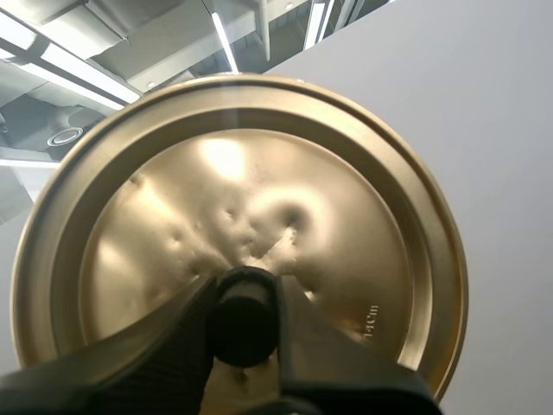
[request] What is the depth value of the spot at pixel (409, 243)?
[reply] roughly 14.1 centimetres
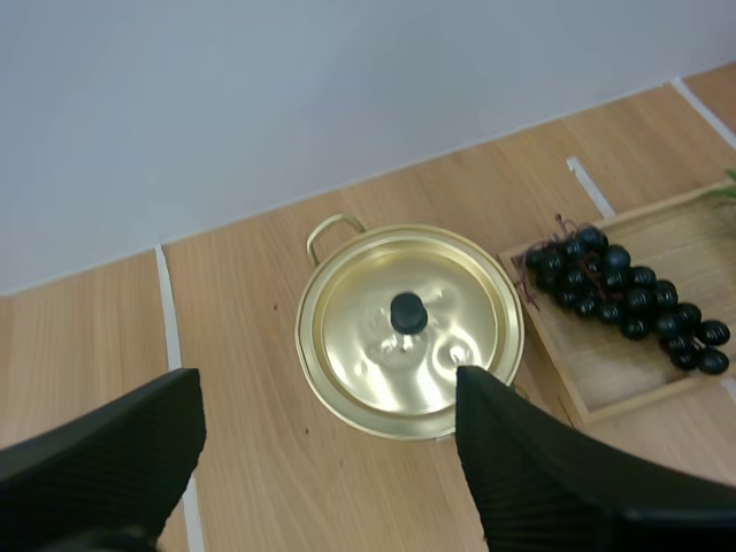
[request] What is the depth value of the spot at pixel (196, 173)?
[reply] roughly 40.9 centimetres
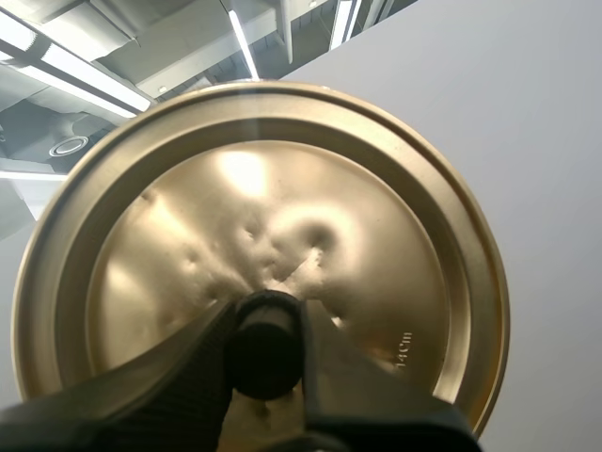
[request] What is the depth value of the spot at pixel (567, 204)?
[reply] roughly 32.5 centimetres
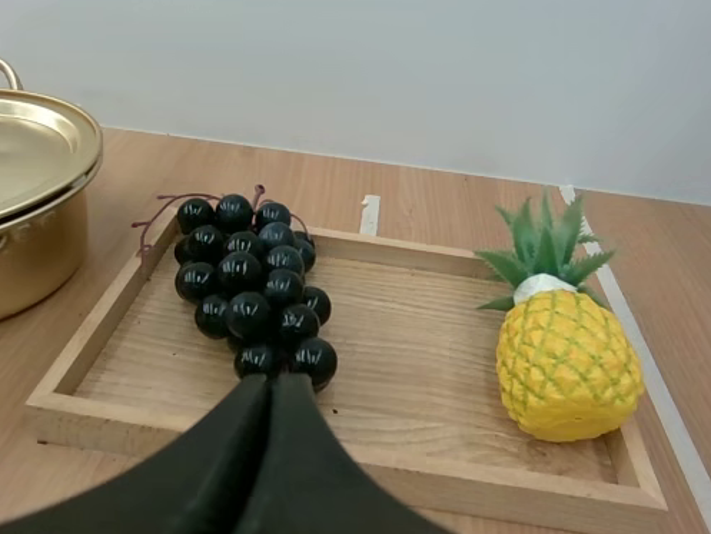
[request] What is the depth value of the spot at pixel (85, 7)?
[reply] roughly 42.0 centimetres
